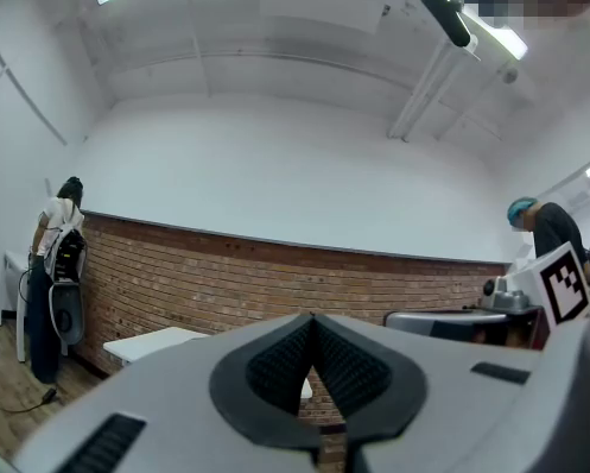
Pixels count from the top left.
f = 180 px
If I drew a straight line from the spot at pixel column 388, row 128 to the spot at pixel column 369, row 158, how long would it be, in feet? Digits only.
2.3
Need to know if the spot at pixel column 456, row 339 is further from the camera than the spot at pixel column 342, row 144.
Nope.
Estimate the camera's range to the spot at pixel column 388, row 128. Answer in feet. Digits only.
6.0
